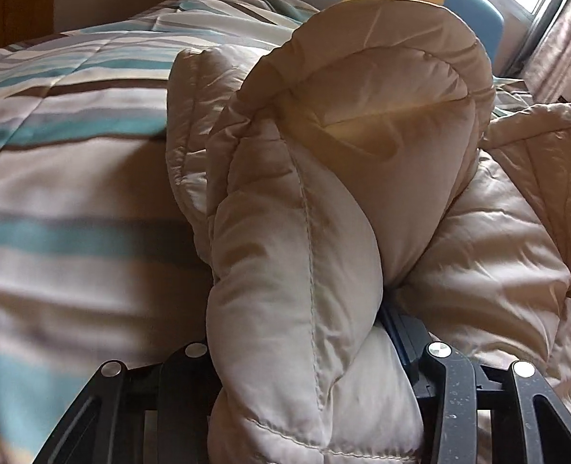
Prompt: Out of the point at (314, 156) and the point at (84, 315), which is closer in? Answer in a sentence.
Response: The point at (314, 156) is in front.

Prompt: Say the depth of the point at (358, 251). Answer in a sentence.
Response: It's roughly 8.3cm from the lens.

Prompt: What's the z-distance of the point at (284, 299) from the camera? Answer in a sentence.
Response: The depth is 7.0cm.

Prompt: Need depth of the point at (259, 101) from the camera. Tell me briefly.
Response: Close to 8.9cm.

